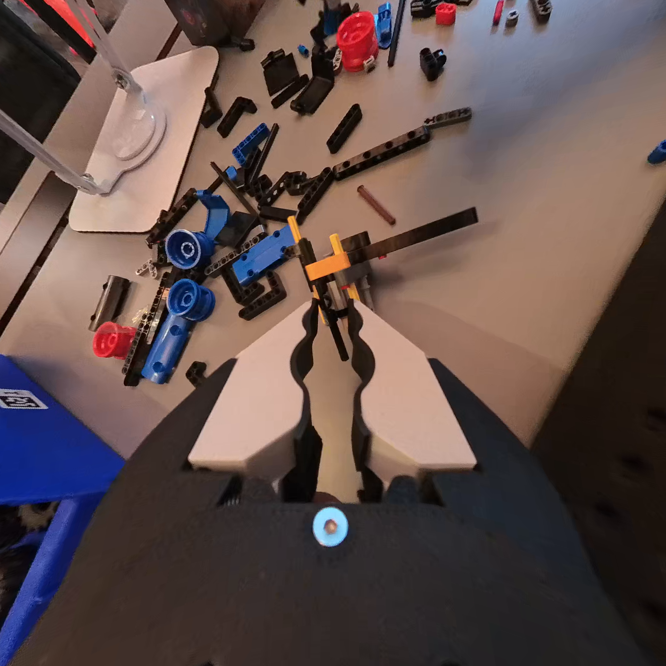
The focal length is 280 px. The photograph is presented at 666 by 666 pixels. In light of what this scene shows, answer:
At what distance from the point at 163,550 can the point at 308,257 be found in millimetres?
129

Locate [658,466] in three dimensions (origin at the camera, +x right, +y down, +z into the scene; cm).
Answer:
(12.5, 5.1, 10.8)

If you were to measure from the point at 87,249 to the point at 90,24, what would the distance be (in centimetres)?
21.4

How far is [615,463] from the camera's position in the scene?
11.2 cm

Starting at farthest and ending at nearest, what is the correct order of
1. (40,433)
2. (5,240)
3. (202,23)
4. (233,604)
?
1. (5,240)
2. (202,23)
3. (40,433)
4. (233,604)

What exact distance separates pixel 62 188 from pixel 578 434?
56.6cm

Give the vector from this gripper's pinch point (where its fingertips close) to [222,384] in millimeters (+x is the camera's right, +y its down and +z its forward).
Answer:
(-33, 31, -68)

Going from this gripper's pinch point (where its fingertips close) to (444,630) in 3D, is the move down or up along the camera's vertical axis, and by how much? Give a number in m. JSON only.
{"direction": "down", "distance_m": 0.057}

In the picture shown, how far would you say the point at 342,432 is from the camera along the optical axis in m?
0.173

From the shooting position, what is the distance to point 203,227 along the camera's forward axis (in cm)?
25.6

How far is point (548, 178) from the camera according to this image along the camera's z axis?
165 millimetres

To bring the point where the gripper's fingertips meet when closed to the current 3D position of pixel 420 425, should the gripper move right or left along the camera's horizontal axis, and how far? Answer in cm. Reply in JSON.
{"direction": "right", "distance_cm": 2.2}

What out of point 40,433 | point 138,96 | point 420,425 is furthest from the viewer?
point 138,96

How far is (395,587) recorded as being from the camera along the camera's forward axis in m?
0.042

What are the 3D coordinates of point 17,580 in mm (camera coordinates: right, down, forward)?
(-240, 188, 212)

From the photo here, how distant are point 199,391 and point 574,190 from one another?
0.706ft

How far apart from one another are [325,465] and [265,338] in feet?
0.349

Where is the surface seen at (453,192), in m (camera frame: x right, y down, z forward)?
(0.079, -0.092, 0.183)

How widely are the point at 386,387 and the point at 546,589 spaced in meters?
0.049

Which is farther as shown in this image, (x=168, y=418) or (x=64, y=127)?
(x=64, y=127)

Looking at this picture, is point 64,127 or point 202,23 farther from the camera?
point 64,127

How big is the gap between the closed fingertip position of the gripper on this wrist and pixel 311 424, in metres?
0.080

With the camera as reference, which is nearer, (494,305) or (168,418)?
(168,418)

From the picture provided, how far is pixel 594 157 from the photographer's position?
15.8 cm

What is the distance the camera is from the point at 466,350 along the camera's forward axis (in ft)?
0.522

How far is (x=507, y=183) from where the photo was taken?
0.564ft

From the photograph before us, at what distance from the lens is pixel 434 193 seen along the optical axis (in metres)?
0.187
